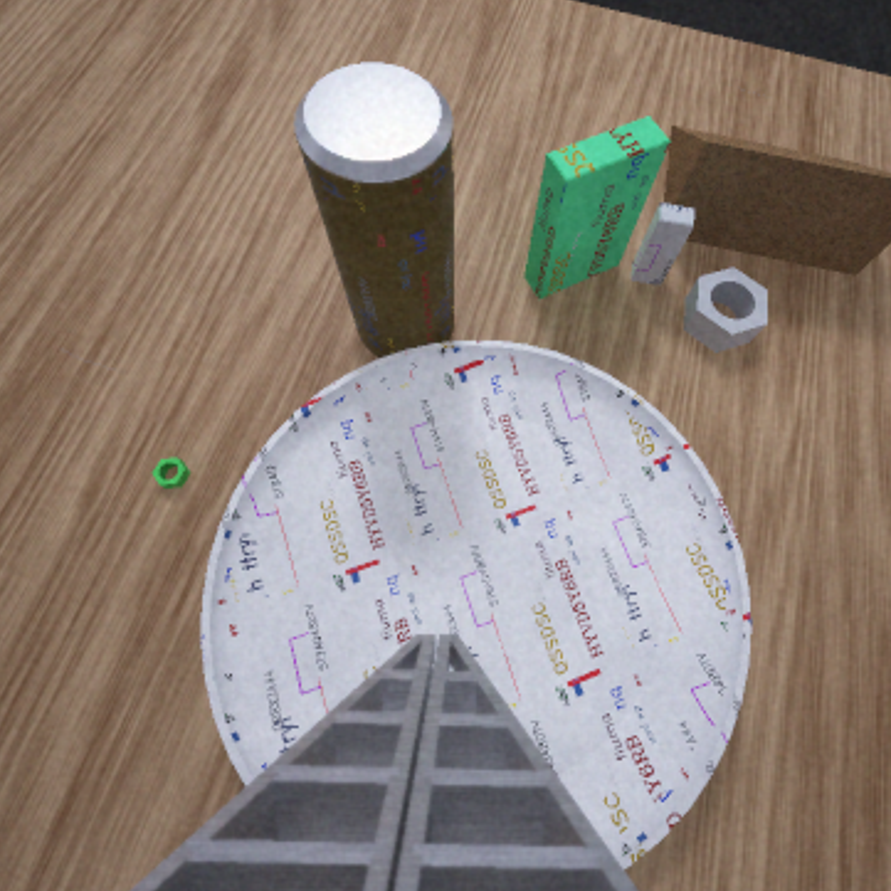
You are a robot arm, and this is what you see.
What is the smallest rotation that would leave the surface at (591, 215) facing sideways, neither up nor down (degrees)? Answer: 0
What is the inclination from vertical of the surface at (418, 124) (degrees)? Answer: 90
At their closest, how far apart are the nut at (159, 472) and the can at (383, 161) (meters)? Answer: 0.105
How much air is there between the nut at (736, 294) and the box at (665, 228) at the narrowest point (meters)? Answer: 0.016
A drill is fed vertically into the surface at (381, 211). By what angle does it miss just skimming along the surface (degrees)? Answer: 0
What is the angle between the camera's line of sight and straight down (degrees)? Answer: 20
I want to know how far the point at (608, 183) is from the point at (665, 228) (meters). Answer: 0.048
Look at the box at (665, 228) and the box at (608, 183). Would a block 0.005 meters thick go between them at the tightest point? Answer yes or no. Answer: Yes.
